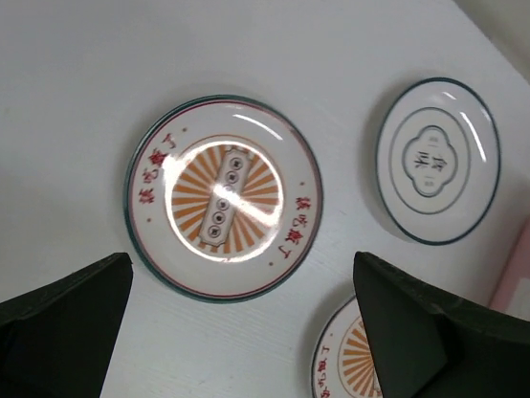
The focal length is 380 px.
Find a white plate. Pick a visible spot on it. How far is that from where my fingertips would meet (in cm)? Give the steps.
Where the fingertips would meet: pixel (239, 260), depth ≈ 14.9 cm
White plate: pixel (223, 194), depth ≈ 33.3 cm
Forward = object depth - fingertip depth = 33.3 - 14.9 = 18.4 cm
Right of the fingertips ≈ -2.2 cm
Down from the fingertips ≈ -3.8 cm
Total distance = √(forward² + right² + down²) = √(18.4² + (-2.2)² + (-3.8)²) = 18.9 cm
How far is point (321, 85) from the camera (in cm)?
36.3
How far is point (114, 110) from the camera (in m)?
0.30
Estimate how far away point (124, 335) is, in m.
0.32
